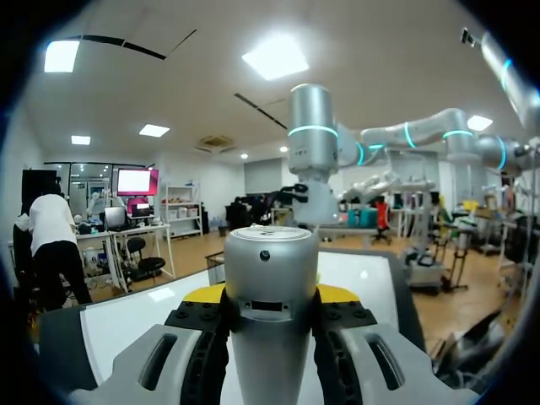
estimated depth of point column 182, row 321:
0.06 m
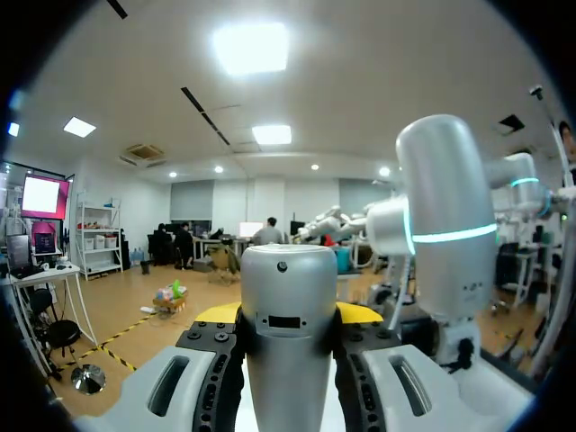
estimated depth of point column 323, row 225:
1.48 m
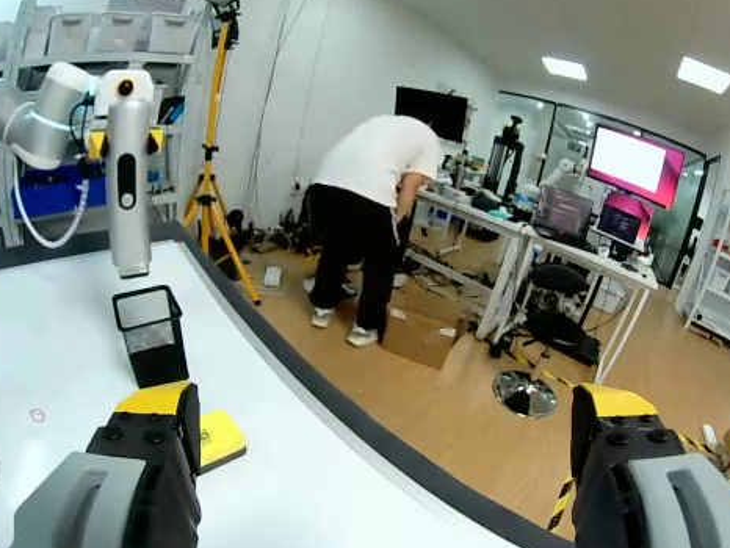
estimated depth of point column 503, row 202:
1.91 m
